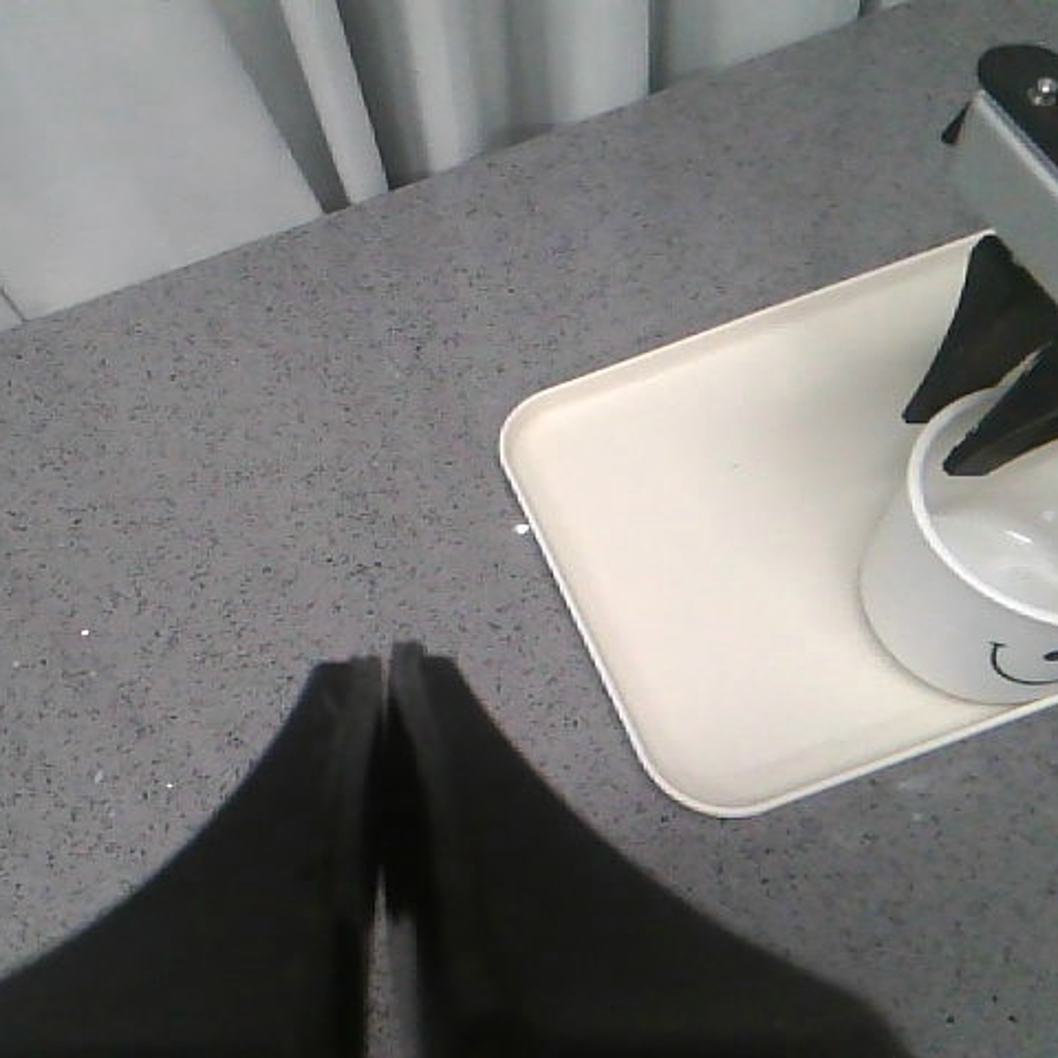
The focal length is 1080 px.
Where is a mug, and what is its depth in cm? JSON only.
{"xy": [1021, 560], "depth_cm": 43.8}
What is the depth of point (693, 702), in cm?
44.1
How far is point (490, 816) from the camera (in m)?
0.081
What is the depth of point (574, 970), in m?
0.061
